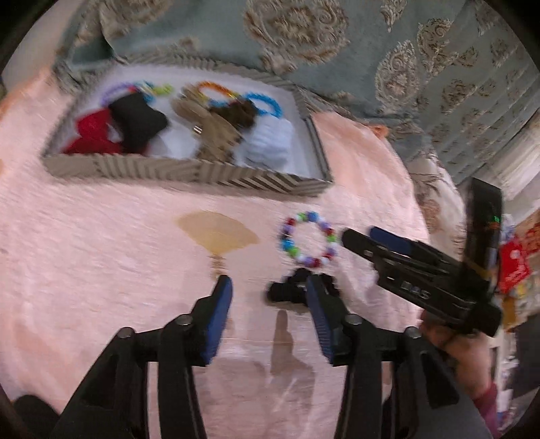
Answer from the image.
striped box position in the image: (189, 171)
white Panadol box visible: No.
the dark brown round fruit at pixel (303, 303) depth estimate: No dark brown round fruit in this image.
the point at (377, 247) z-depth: 160 millimetres.
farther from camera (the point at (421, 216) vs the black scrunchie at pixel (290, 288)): The point at (421, 216).
